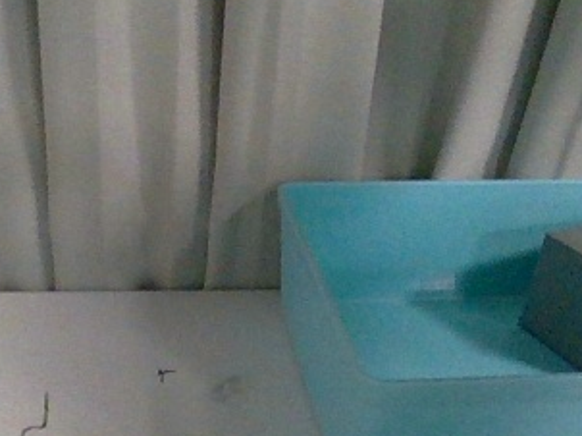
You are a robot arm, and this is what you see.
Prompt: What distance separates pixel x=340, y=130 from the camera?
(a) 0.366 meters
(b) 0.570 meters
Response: b

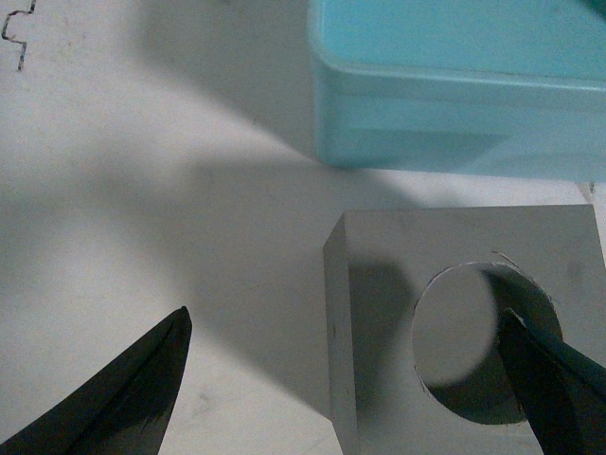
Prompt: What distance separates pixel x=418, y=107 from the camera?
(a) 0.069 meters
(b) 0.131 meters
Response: b

